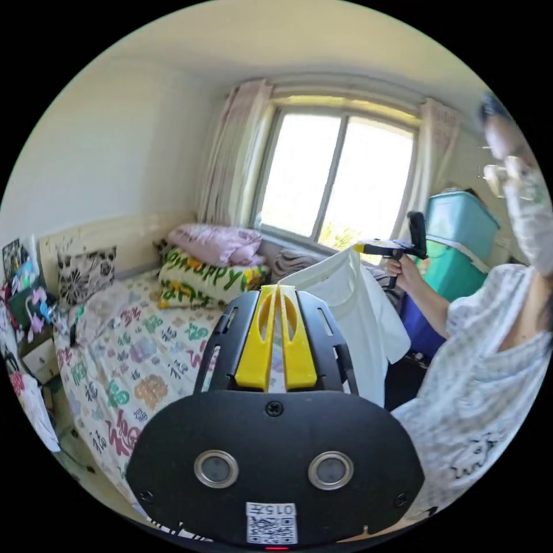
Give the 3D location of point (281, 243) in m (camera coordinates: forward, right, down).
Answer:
(1.414, 0.018, -0.335)

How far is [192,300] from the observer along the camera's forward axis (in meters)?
1.172

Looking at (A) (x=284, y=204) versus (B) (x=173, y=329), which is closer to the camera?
(B) (x=173, y=329)

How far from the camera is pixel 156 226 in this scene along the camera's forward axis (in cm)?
140.5

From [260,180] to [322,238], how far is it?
36.09 inches

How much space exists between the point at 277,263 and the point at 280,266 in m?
0.043

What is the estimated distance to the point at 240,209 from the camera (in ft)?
4.931

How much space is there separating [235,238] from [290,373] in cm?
132.5

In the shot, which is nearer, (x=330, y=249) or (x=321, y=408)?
(x=321, y=408)

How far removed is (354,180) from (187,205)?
5.977 feet

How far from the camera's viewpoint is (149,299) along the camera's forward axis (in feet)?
3.563

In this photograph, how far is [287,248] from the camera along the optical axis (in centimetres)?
133.1

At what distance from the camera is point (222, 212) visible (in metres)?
1.521

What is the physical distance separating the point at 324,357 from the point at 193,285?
128.6cm

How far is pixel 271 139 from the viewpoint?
1.303 m

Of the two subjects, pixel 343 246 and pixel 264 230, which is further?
pixel 264 230

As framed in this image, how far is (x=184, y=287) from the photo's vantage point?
115.4cm

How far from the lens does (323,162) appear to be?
3.884ft

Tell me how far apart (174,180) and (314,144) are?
1508 mm

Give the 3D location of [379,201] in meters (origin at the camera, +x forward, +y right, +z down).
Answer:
(1.075, 0.807, -0.647)

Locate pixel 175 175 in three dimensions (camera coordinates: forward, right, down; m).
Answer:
(1.347, -1.157, -1.182)

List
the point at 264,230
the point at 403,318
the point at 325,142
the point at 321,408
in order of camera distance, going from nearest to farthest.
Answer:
1. the point at 321,408
2. the point at 403,318
3. the point at 325,142
4. the point at 264,230

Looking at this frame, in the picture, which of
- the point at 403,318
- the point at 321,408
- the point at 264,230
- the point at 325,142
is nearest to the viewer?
the point at 321,408
